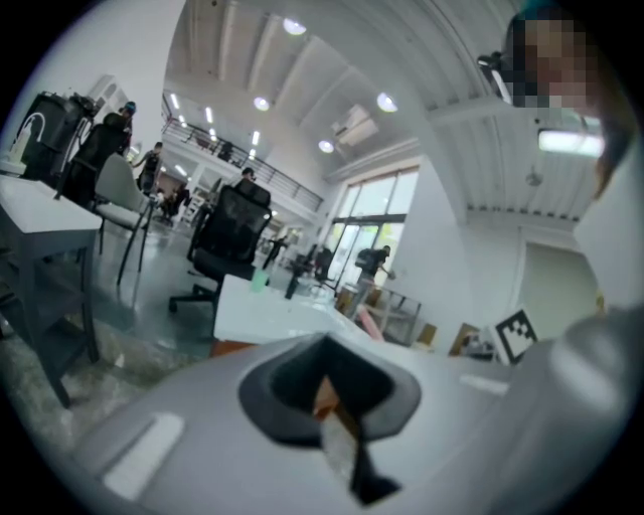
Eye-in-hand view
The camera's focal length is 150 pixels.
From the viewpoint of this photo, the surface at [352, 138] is 413cm away.
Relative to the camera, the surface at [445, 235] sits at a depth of 236cm.
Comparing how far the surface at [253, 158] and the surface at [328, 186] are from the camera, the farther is the surface at [328, 186].
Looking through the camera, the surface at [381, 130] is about 377cm away.
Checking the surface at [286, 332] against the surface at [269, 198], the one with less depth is the surface at [286, 332].
